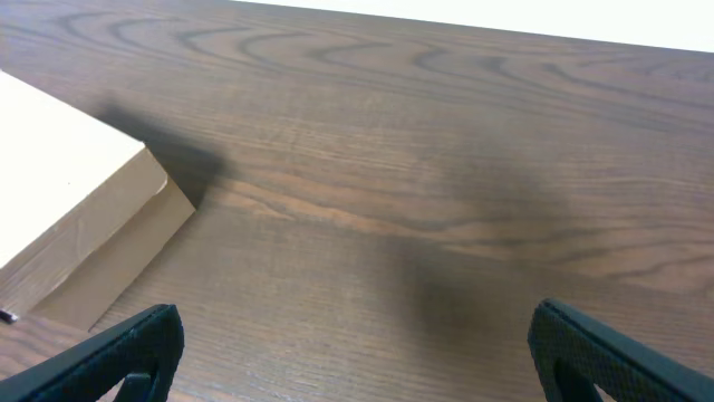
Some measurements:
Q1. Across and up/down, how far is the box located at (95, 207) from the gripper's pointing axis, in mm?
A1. left: 181 and down: 37

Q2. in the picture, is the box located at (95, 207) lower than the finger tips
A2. no

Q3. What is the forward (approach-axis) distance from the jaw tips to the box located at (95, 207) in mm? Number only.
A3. 152

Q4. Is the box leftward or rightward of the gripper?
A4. left

